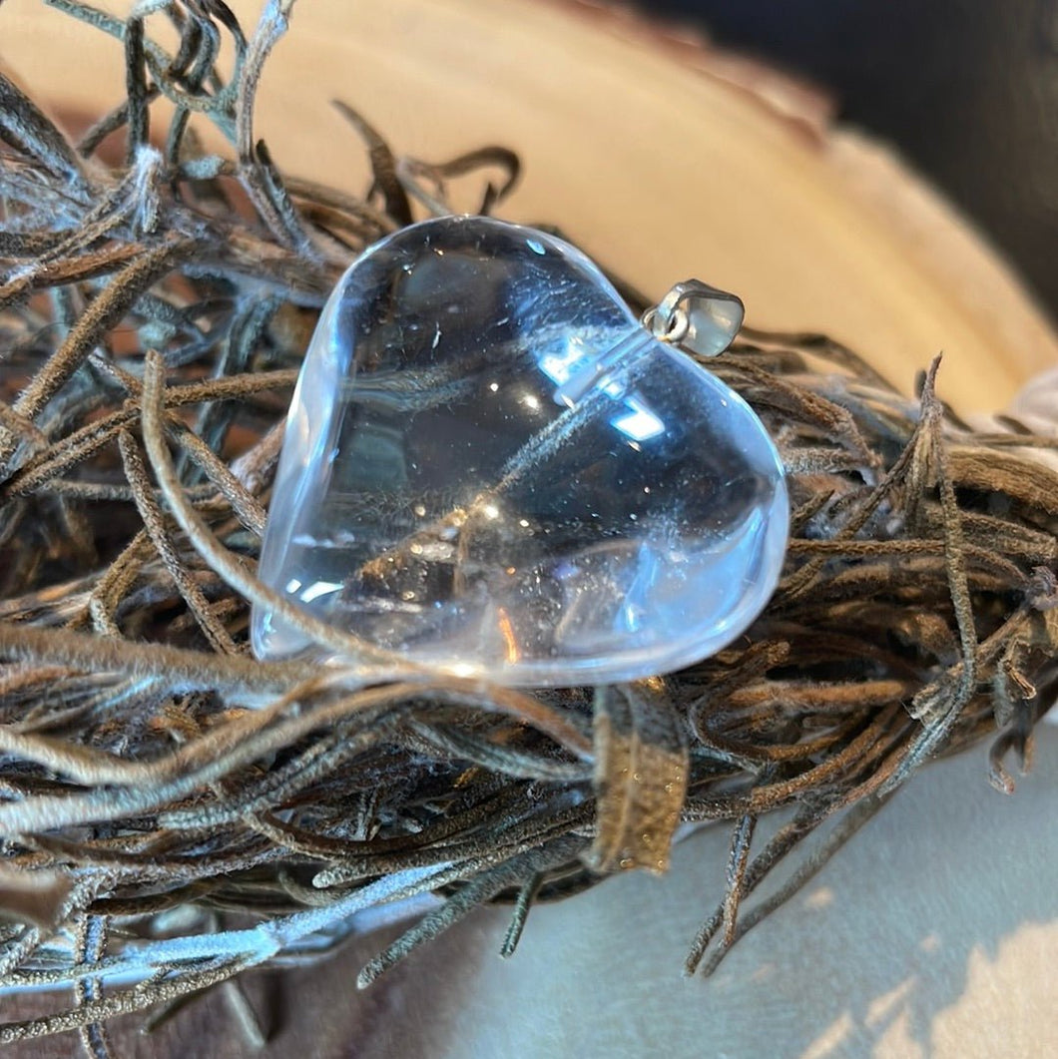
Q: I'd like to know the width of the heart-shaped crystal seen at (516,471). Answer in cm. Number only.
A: 2.9
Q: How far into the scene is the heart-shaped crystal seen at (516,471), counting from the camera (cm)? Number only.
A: 9.1
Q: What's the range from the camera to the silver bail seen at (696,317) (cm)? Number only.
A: 9.1
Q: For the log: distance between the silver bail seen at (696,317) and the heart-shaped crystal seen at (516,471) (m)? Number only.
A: 0.013
